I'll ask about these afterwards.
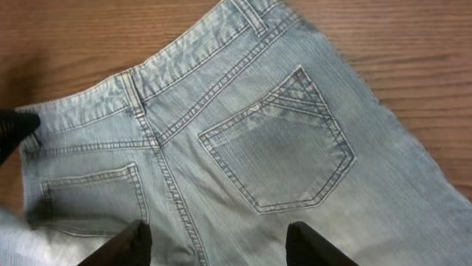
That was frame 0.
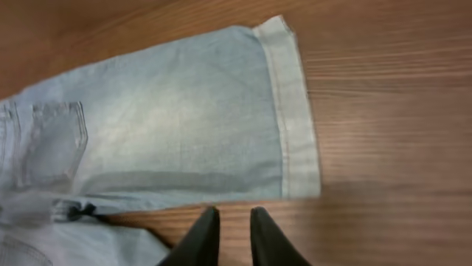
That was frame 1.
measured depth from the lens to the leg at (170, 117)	30.4 centimeters
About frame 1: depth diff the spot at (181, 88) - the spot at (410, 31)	8.5 centimeters
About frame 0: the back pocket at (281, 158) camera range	30.8 centimeters
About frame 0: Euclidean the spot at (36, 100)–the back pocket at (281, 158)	31.5 centimeters
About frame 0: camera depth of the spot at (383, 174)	29.4 centimeters
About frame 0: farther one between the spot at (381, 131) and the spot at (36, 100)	the spot at (36, 100)
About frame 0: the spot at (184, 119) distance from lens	32.1 centimeters
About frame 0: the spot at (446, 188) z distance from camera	28.6 centimeters
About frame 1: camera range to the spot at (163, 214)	28.0 centimeters
